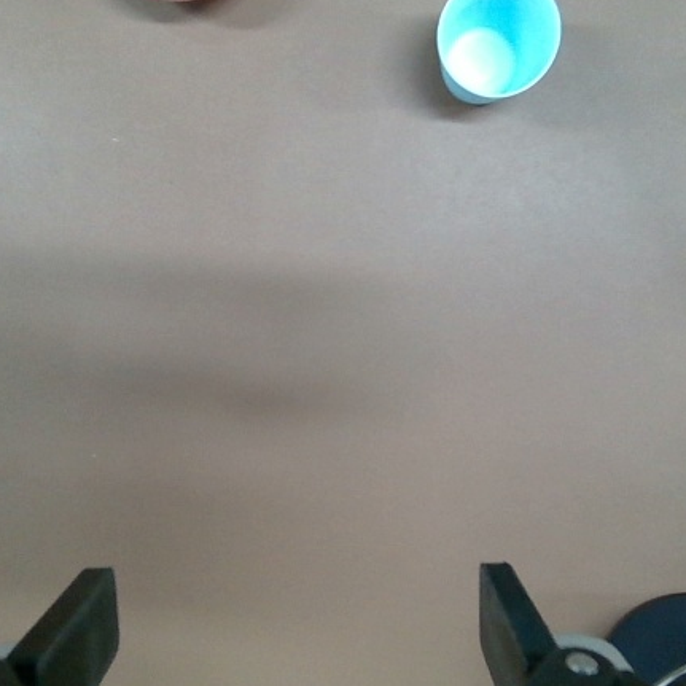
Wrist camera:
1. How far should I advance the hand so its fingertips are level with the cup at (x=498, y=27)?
31.2cm
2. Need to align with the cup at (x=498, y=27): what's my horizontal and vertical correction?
12.8cm right / 25.8cm up
